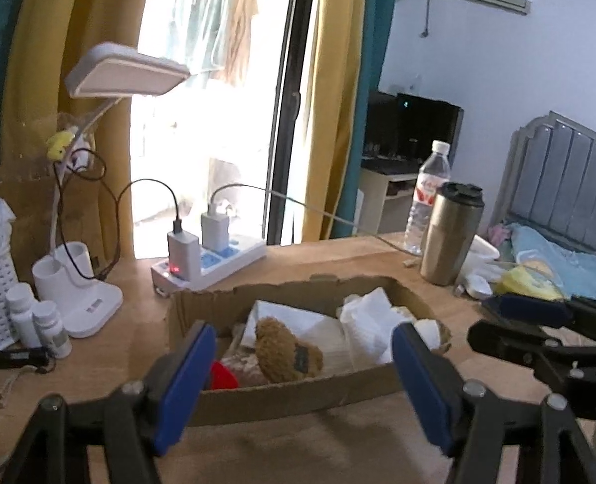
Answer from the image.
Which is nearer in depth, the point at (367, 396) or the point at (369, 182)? point at (367, 396)
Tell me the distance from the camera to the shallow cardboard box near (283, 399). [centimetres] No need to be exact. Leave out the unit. 22
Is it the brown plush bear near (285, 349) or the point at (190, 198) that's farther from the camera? point at (190, 198)
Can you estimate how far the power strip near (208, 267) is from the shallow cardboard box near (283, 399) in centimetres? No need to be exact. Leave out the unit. 25
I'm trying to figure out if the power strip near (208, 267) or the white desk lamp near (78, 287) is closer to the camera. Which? white desk lamp
